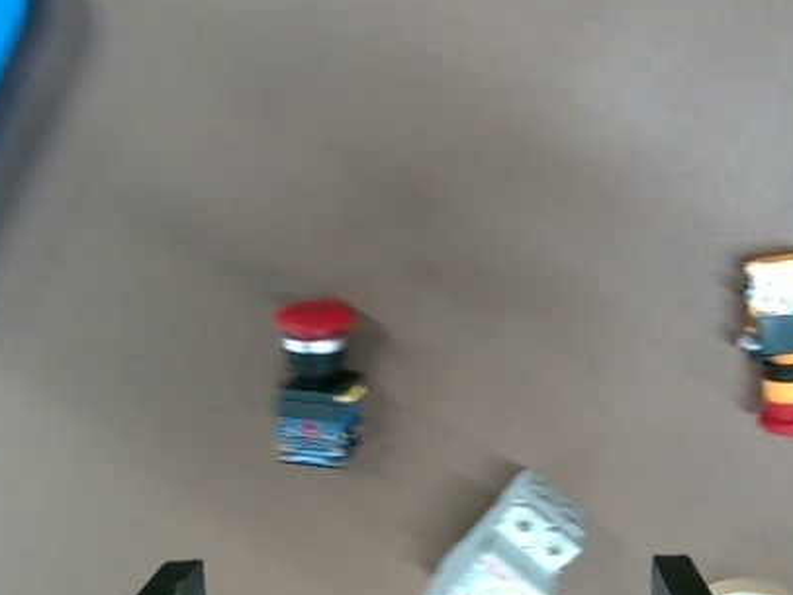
Hey, if I want the gripper to keep clear of the white circuit breaker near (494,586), should it head down or up in the picture?

up

gripper left or right of the white circuit breaker?

left

